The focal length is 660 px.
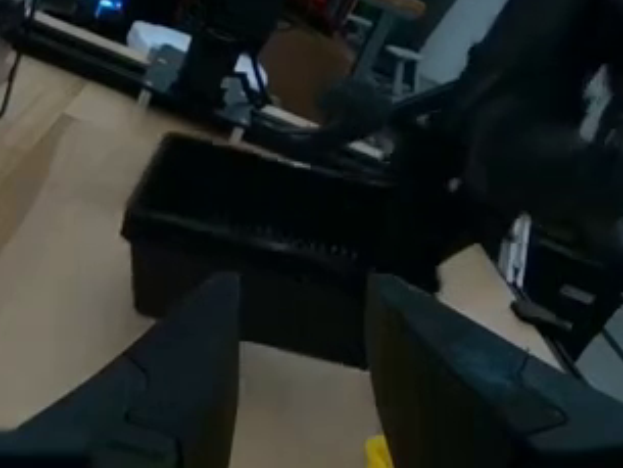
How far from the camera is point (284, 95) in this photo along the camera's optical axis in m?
2.405

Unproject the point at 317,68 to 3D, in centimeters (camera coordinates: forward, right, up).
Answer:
(236.4, 1.7, 59.7)

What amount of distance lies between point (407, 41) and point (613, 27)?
3.254 meters

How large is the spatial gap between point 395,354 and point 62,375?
261mm

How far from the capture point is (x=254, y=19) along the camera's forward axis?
0.653m

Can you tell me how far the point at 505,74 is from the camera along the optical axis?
324 millimetres

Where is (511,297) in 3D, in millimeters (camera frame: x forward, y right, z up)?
(678, 195, -61)

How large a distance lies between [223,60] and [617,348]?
105.72 inches

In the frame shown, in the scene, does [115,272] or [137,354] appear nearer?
[137,354]

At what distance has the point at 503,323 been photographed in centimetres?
61.2

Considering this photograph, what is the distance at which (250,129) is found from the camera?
2.379ft

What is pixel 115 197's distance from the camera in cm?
48.6

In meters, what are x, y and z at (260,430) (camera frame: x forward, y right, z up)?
(0.348, -0.028, -0.101)

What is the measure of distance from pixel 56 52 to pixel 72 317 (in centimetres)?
42.2

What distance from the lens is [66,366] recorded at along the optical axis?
1.045 ft

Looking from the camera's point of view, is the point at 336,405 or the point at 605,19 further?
the point at 336,405

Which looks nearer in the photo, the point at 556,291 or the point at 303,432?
the point at 303,432

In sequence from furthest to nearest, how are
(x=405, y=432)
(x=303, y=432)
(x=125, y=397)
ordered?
1. (x=303, y=432)
2. (x=405, y=432)
3. (x=125, y=397)

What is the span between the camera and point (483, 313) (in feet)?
2.002

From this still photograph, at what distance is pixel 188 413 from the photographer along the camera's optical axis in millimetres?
63

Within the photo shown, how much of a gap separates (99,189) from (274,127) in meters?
0.295

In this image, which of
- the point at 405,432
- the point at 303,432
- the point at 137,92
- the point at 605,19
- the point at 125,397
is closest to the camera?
the point at 125,397

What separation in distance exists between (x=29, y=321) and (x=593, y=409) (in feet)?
1.044
